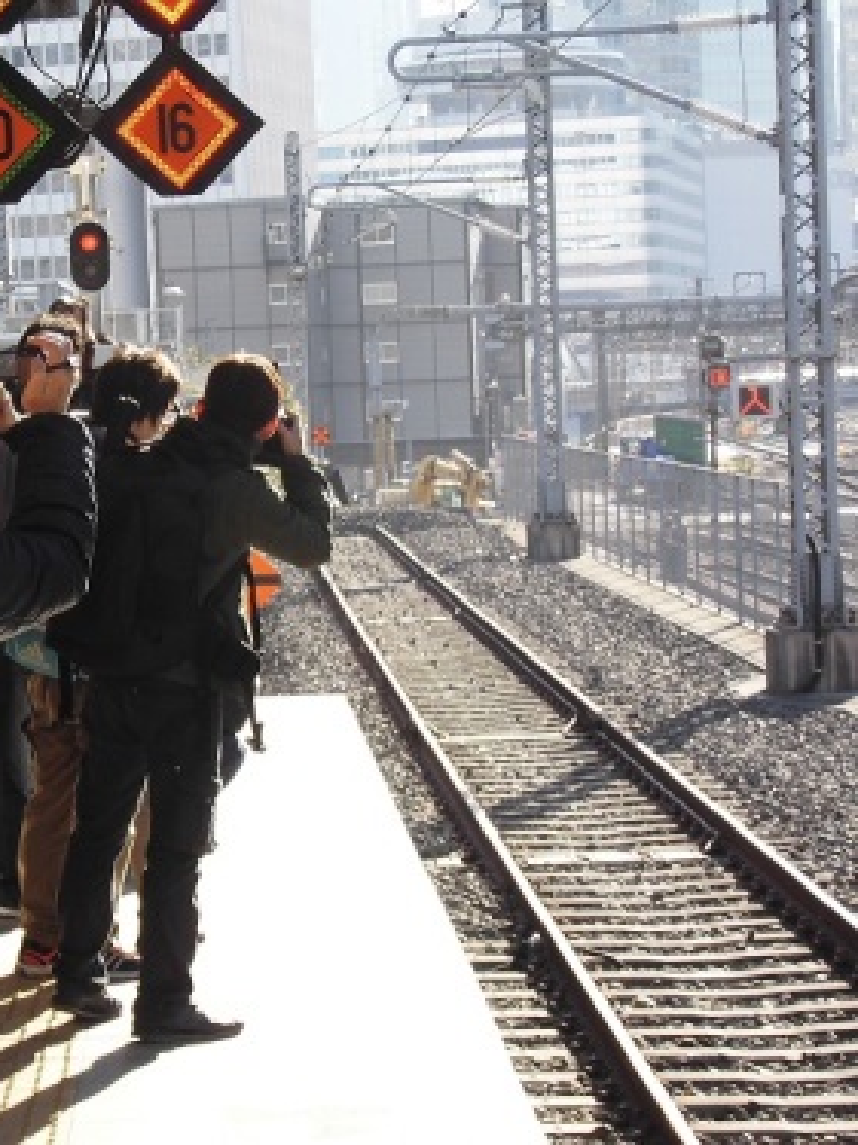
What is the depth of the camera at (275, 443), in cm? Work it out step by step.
Endpoints: (296, 416), (258, 465)
Real size ≈ 15.7 cm
Size in pixels = √((296 - 258)² + (465 - 416)²) = 62 px
Focal length ≈ 3560 px
Depth = focal length × real size / size in pixels = 3560 × 15.7 / 62 = 901.5 cm
